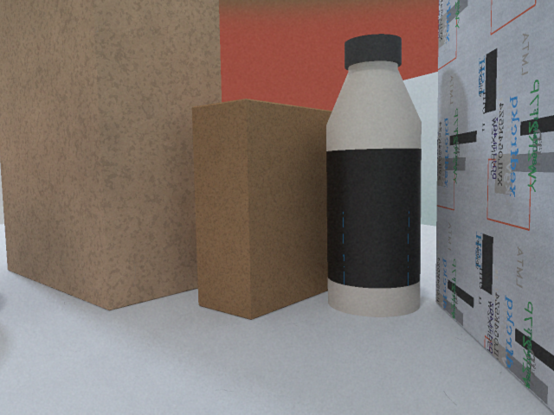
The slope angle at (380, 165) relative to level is 90°.
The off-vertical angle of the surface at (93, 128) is 0°.
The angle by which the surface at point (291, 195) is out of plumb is 0°.
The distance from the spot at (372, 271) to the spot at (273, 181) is 7 cm.
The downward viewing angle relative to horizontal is 5°.
